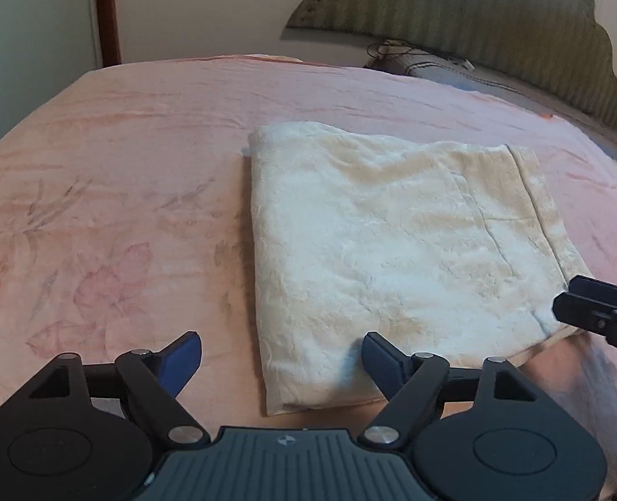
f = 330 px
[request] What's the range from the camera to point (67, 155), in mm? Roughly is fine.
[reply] It's about 277 mm away.
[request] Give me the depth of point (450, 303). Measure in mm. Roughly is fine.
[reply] It's about 178 mm away.
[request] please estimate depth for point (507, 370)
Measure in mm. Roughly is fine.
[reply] Roughly 81 mm.
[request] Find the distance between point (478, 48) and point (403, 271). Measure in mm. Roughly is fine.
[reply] Somewhere around 1498 mm.
